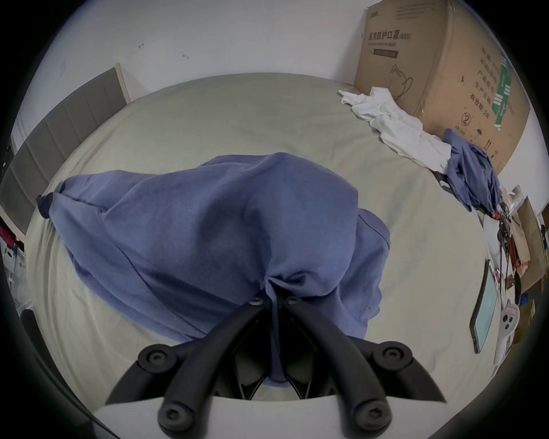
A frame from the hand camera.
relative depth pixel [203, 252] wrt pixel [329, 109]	-170 mm.
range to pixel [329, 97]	347 mm.
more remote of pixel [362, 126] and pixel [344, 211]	Pixel [362, 126].
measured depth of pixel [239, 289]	109 mm.
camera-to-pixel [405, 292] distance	102 mm.
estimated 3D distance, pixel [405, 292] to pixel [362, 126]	296 mm.
